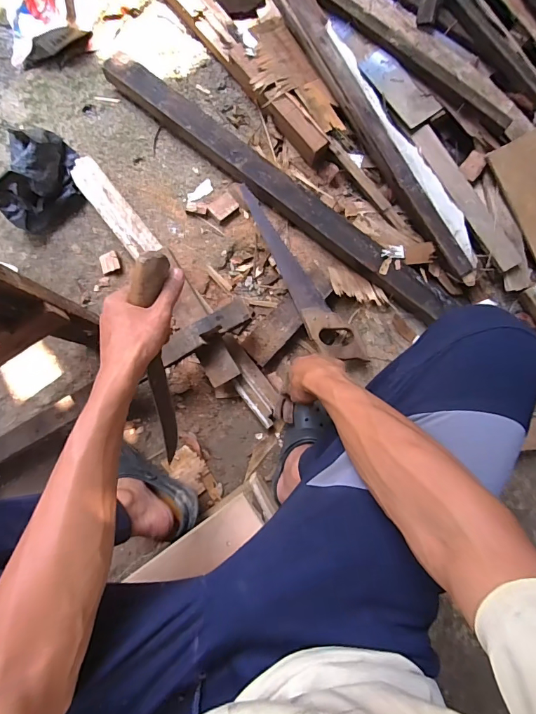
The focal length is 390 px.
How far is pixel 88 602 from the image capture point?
32.3 centimetres

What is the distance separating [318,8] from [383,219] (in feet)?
1.450

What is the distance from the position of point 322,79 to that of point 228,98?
0.213m

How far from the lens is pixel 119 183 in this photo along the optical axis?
828 millimetres

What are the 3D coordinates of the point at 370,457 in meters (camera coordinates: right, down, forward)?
(0.095, 0.092, 0.369)

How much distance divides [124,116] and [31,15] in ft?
0.947

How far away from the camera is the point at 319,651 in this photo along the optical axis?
369 millimetres

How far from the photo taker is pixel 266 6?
0.850 meters

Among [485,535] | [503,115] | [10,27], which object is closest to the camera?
[485,535]

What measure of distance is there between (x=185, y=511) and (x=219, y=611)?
12.79 inches

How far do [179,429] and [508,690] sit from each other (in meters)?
0.656

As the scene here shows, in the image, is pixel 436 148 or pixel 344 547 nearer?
pixel 344 547

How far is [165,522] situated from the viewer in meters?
0.650

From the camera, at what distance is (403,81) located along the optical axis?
0.809m

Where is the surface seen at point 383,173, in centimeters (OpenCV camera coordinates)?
(24.3, -38.8, 82.4)

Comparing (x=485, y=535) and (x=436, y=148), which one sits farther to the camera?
(x=436, y=148)

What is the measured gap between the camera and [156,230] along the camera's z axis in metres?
0.820

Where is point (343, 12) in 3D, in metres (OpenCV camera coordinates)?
(0.156, -0.715, 0.797)

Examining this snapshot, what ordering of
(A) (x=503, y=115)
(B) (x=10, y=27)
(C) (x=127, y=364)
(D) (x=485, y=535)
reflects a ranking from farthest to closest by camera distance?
(B) (x=10, y=27), (A) (x=503, y=115), (C) (x=127, y=364), (D) (x=485, y=535)

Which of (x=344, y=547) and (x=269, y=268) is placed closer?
(x=344, y=547)

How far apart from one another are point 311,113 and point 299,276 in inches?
13.54

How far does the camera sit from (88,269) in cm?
80.0

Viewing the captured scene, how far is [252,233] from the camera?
83.1 centimetres
